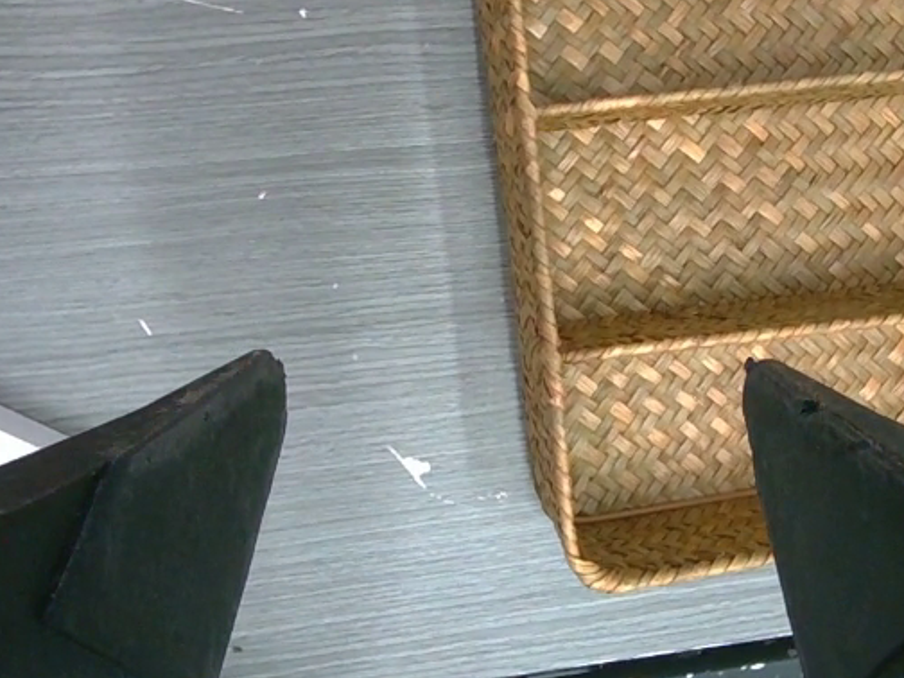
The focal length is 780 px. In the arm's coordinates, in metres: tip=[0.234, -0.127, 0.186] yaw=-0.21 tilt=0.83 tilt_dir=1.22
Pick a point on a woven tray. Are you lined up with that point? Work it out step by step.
Woven tray: at (876, 164)
Spot straight below the gripper: (457, 297)
Offset right in the image ≈ 0.181 m
Offset up in the image ≈ 0.056 m
Image right, in the arm's axes = (cos(yaw), sin(yaw)) = (cos(-0.21), sin(-0.21)) = (0.978, -0.208)
Image up, in the arm's axes = (-sin(yaw), cos(yaw)) = (0.208, 0.978)
Move = offset right * image right + offset up * image up = 0.181 * (0.978, -0.208) + 0.056 * (0.208, 0.978) = (0.189, 0.017) m
Goal = tip + move = (0.234, -0.127) + (0.189, 0.017) = (0.423, -0.110) m
Distance to move = sqrt(0.189^2 + 0.017^2) = 0.190 m
Lined up (within 0.02 m)? 0.190 >= 0.02, so no
